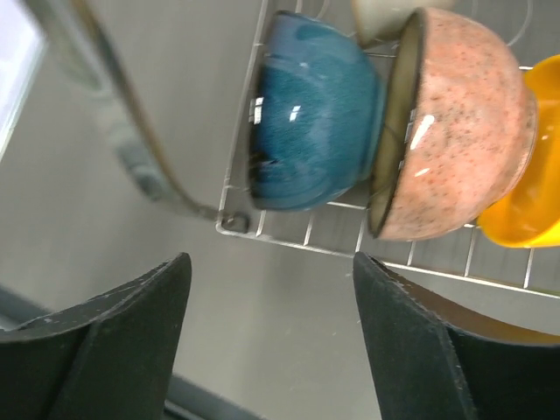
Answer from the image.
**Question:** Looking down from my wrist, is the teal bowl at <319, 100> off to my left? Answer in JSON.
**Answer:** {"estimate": false}

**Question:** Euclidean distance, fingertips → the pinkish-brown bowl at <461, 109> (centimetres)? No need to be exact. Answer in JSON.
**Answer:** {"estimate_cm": 10}

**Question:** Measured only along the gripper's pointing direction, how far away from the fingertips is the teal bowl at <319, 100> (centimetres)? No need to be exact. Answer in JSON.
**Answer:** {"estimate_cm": 7}

